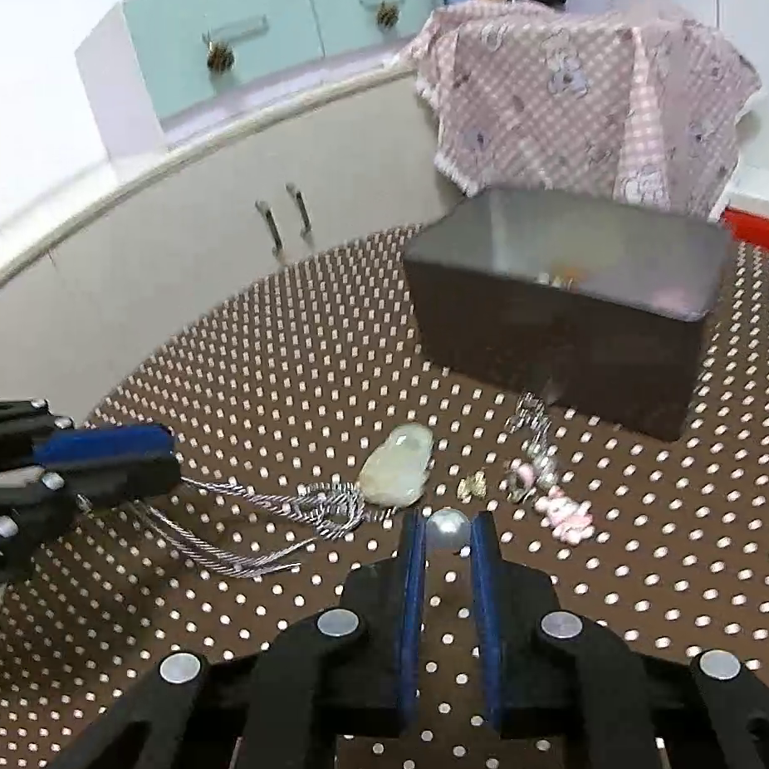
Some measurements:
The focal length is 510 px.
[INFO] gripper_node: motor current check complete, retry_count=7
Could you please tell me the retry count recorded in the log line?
The recorded retry count is 7.
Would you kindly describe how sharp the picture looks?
Slightly soft and blurry.
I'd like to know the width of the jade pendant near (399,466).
The jade pendant near (399,466): about 2.8 centimeters.
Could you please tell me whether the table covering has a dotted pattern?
Yes, it does.
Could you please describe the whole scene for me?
A gripper with blue-lined jaws reaches over a brown surface with pale dots, where a pale green pendant on a cord, a small round shiny item and some little trinkets lie near a dark open box. Another dark gripper with a blue part is at the left. Behind them are pale cabinets and a pink checked cloth with cartoon animals.
